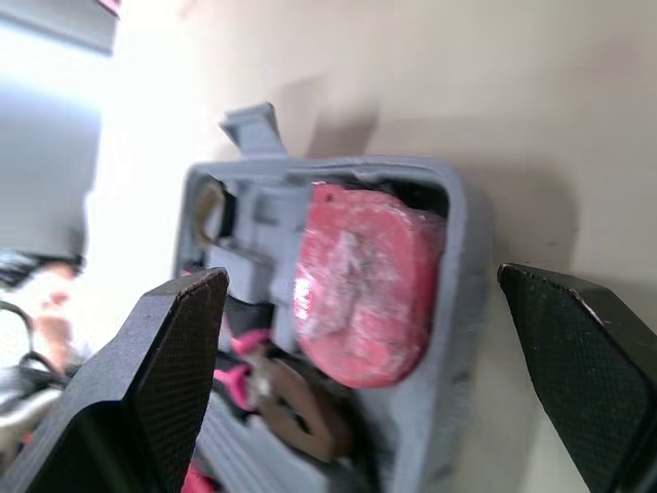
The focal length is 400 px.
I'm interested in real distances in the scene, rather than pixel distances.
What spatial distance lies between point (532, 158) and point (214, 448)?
192mm

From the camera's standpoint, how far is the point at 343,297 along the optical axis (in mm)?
117

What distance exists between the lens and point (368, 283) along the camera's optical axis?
109 millimetres

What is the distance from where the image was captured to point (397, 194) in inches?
4.67

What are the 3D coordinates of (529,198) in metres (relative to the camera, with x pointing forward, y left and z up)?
(0.097, -0.049, 0.012)

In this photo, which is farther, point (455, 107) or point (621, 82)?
point (455, 107)

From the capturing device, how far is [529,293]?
0.282ft

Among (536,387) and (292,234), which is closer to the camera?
(536,387)

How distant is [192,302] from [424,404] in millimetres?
59

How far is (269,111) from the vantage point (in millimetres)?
149

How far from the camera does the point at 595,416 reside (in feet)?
0.22

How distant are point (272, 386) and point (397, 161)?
0.10m

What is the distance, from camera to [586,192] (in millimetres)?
88

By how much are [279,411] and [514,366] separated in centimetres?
9.0

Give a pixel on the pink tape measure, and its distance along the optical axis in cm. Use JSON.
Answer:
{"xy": [359, 299], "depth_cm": 11.1}

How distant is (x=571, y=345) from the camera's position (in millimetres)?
72

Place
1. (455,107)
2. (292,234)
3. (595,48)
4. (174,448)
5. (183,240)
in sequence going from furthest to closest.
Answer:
(183,240) → (292,234) → (455,107) → (595,48) → (174,448)

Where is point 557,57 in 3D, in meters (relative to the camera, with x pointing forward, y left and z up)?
(0.094, -0.055, 0.046)
